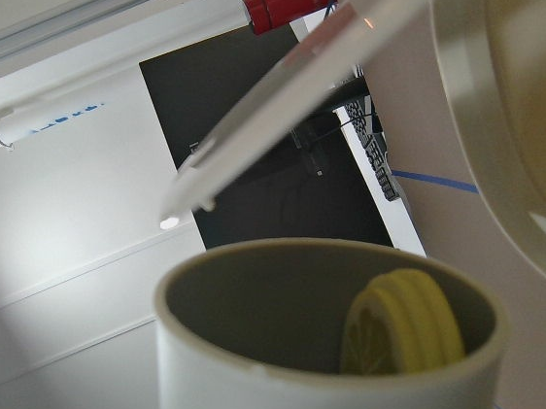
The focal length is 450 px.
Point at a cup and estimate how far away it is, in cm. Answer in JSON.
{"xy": [253, 311], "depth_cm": 14.3}
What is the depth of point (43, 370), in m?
2.687
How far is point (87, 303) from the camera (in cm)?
266.3
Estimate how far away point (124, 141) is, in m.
2.563
